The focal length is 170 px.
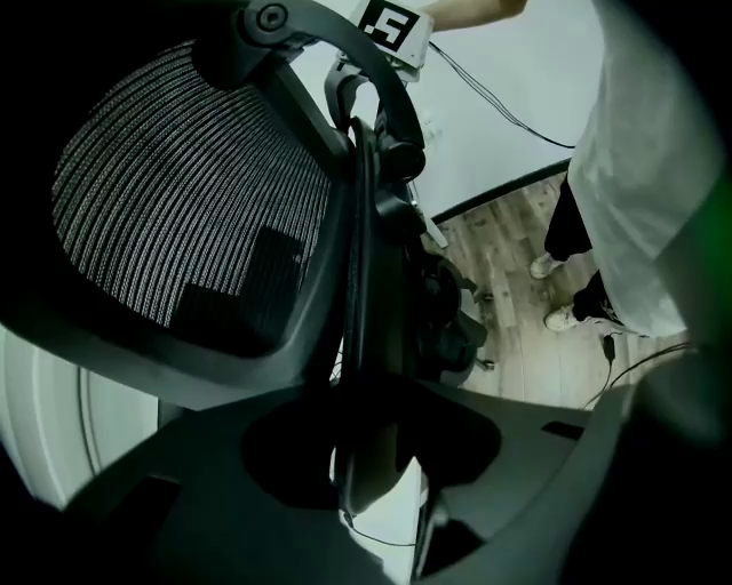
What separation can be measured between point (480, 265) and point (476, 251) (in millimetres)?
92

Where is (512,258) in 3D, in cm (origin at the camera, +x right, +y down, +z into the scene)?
(77.7, -17.7, 75.0)

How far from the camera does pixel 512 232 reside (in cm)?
76.7

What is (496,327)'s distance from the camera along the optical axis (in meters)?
0.747

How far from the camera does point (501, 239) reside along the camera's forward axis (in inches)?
31.84

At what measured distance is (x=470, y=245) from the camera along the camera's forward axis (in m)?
0.935

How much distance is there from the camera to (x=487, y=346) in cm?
75.4

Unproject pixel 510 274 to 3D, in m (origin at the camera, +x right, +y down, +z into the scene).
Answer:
(0.750, -0.090, 0.747)

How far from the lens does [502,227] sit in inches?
31.92

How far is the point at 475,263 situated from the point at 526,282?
0.300 m

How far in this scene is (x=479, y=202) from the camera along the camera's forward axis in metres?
0.906

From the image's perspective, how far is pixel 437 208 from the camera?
1.018m

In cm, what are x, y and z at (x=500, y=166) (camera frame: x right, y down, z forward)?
(74.0, -69.9, 68.6)

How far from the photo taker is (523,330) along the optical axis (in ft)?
2.141
